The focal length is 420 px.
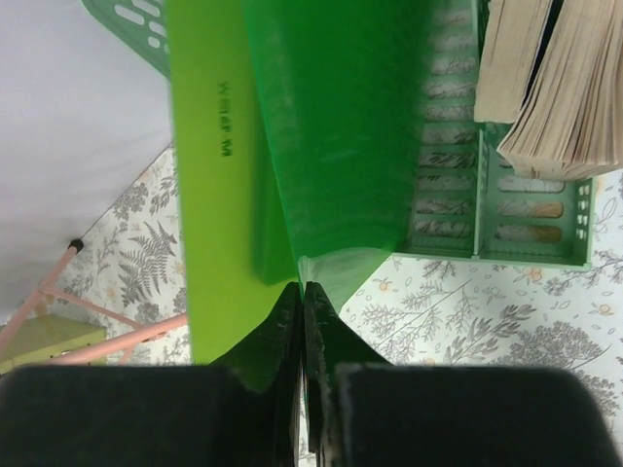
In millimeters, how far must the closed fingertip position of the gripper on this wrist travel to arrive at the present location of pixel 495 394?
118

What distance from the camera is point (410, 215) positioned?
1.497 ft

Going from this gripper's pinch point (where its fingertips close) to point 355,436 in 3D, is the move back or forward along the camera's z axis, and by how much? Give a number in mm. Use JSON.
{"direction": "back", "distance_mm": 118}

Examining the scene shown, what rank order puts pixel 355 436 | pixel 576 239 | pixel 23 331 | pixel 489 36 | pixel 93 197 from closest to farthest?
pixel 355 436
pixel 489 36
pixel 576 239
pixel 93 197
pixel 23 331

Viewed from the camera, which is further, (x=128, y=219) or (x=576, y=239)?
(x=128, y=219)

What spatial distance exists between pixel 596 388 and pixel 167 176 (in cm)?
56.8

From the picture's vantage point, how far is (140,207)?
0.630 meters

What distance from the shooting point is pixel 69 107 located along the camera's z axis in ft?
1.431

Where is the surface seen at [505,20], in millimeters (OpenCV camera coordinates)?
(103, -113, 224)

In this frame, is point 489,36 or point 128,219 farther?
point 128,219

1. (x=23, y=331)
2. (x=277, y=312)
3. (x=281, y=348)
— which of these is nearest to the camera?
(x=281, y=348)

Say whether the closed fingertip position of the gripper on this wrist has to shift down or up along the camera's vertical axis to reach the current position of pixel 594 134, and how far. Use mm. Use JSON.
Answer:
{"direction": "up", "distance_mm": 71}

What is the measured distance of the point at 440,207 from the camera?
44.5cm

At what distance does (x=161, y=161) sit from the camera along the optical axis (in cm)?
60.8

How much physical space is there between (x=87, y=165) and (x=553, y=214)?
0.541m

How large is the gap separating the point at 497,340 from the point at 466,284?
0.064 meters

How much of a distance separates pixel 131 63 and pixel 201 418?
479 millimetres

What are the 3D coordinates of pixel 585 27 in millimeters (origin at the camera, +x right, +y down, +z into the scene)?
(137, -103, 210)

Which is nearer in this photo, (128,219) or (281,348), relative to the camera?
(281,348)

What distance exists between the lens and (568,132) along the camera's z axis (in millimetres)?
220

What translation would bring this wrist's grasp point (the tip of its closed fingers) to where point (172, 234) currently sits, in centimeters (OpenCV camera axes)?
(-19.9, -1.8, 45.8)

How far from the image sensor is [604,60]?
0.211m

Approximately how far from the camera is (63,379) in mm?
33

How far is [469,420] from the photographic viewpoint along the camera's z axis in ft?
0.103

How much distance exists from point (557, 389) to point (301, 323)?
7.9 centimetres

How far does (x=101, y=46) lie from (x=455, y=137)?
35.7 cm

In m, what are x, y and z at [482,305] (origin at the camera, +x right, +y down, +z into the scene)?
(0.176, 0.075, 0.435)
